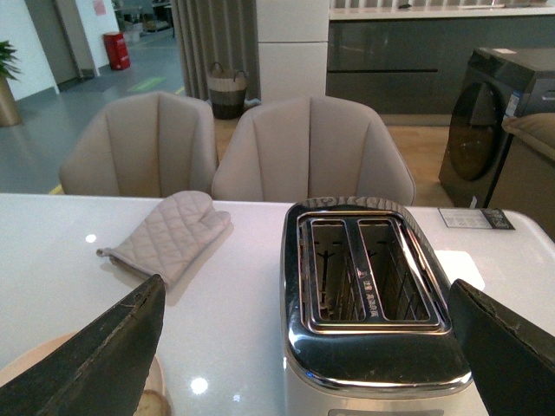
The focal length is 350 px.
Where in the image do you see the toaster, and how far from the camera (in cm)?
(368, 347), 25.9 cm

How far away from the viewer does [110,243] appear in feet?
2.222

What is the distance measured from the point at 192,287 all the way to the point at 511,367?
0.547 m

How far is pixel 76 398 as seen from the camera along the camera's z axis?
0.062 m

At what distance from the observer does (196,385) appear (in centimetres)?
43.6

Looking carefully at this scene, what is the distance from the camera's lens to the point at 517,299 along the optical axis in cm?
55.1

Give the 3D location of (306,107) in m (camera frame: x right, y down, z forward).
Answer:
(0.076, -0.272, 0.896)

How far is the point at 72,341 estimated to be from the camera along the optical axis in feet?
0.232

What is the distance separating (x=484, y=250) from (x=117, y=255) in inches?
26.26

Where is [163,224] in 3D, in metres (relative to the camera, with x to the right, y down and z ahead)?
(-0.223, 0.024, 0.676)

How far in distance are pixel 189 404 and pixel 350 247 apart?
274mm

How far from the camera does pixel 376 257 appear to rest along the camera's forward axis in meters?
0.433

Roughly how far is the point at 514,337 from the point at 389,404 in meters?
0.205

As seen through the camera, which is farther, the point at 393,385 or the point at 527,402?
the point at 393,385

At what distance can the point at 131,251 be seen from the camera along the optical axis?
0.595 meters

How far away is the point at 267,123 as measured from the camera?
891 mm

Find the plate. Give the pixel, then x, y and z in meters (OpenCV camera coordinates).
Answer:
(26, 359), at (-0.317, 0.187, 0.432)

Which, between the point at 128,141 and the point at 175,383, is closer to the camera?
the point at 175,383

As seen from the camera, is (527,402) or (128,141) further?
(128,141)
